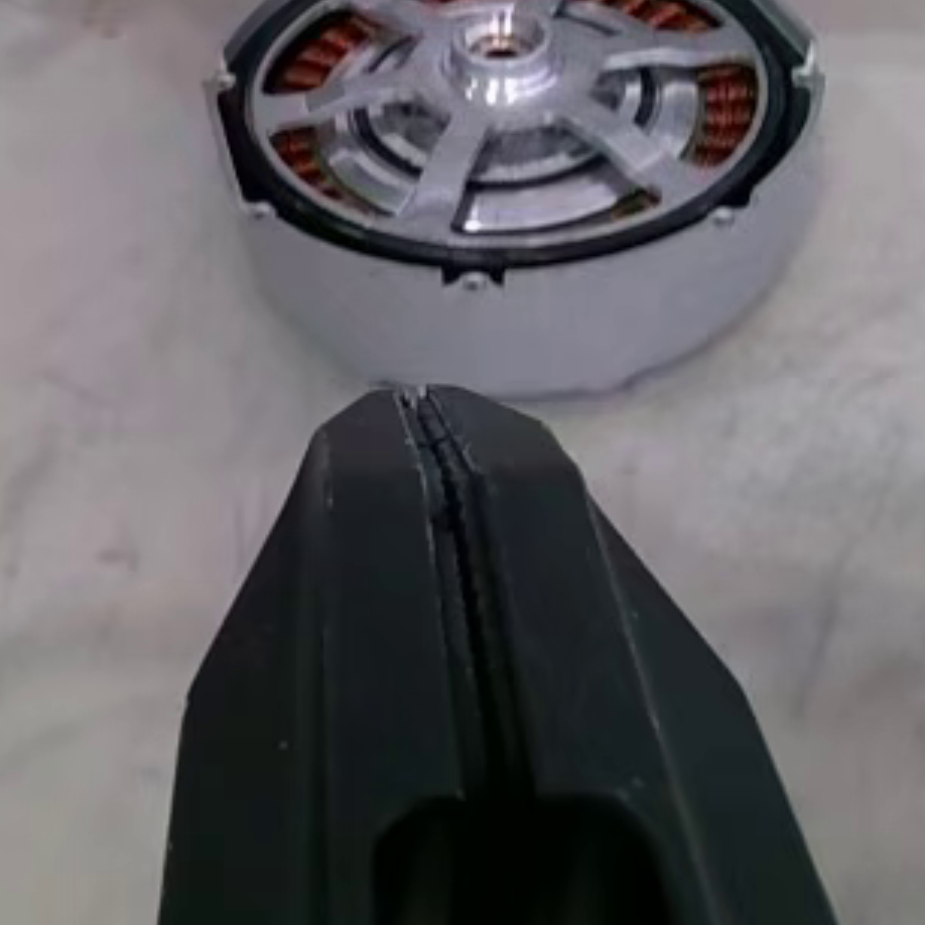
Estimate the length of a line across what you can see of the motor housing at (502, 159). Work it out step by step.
Real size ≈ 8.7 cm
Edges: (225, 141), (807, 179)
Size in the image = √((807 - 225)² + (179 - 141)²) = 583 px
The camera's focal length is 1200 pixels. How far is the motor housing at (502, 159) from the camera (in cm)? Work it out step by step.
Depth = focal length · real size / size in the image = 1200 · 8.7 / 583 = 17.9 cm
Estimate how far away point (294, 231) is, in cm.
17.2
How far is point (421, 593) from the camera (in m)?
0.069
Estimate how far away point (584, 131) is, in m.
0.177
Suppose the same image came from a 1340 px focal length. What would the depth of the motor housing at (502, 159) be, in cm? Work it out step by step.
Depth = focal length · real size / size in the image = 1340 · 8.7 / 583 = 20.0 cm
